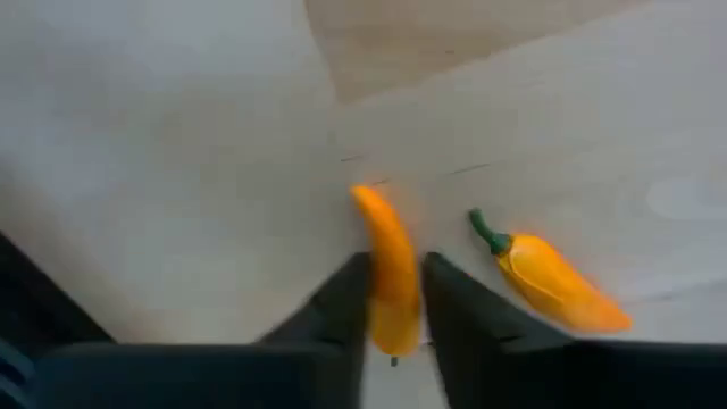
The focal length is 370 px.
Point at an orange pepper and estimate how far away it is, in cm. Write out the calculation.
Position in the image: (559, 293)
Endpoints: (525, 297), (561, 256)
Apparent size = √((561 - 525)² + (297 - 256)²) = 55 px
Real size ≈ 1.6 cm
Distance = focal length × real size / apparent size = 370 × 1.6 / 55 = 10.8 cm
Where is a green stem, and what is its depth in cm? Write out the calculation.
Position in the image: (498, 240)
Endpoints: (474, 208), (506, 251)
Apparent size = √((506 - 474)² + (251 - 208)²) = 54 px
Real size ≈ 1.5 cm
Distance = focal length × real size / apparent size = 370 × 1.5 / 54 = 10.3 cm
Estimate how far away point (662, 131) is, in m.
0.091
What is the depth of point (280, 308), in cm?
12.7
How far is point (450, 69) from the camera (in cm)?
8.4
